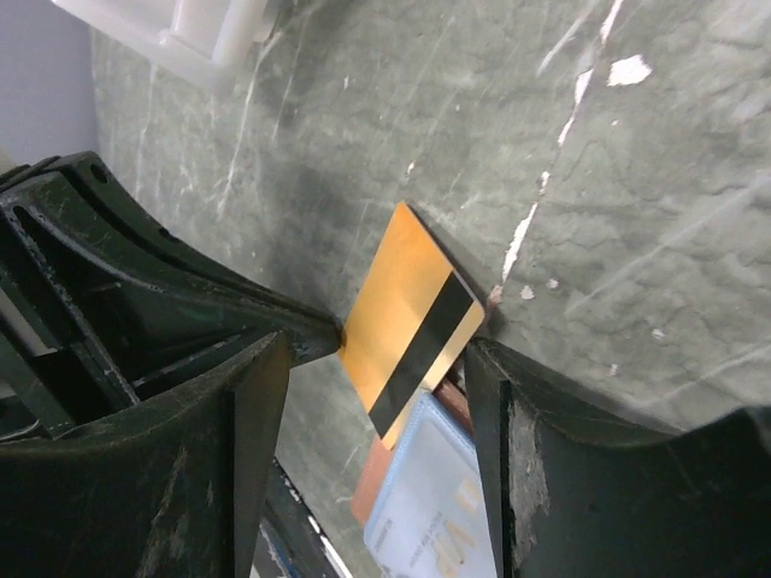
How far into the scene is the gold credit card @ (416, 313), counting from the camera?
16.7cm
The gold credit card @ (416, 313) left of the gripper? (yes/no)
no
